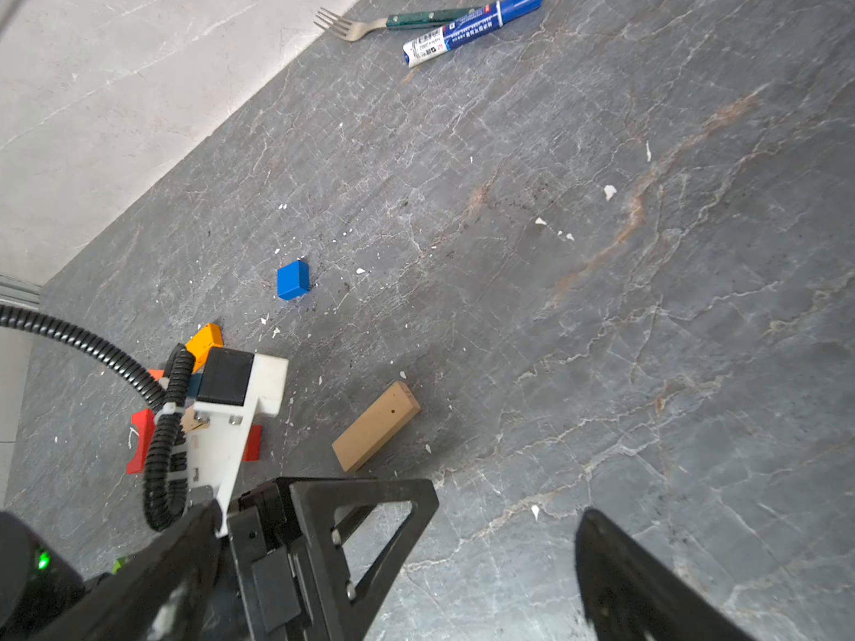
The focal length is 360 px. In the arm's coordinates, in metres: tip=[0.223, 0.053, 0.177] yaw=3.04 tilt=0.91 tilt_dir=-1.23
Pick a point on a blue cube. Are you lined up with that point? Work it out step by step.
Blue cube: at (294, 275)
Going straight down, the gripper lands at: (517, 478)
Error right in the picture: about -0.196 m
Error up in the picture: about 0.172 m
Picture right, in the arm's axes = (cos(yaw), sin(yaw)) = (cos(3.04), sin(3.04)) = (-0.995, 0.101)
Picture up, in the arm's axes = (-sin(yaw), cos(yaw)) = (-0.101, -0.995)
Move = error right * picture right + error up * picture up = -0.196 * (-0.995, 0.101) + 0.172 * (-0.101, -0.995) = (0.178, -0.191) m
Target = tip + move = (0.223, 0.053) + (0.178, -0.191) = (0.401, -0.138) m
Distance to move = sqrt(0.178^2 + (-0.191)^2) = 0.261 m
Lined up (within 0.02 m)? 0.261 >= 0.02, so no
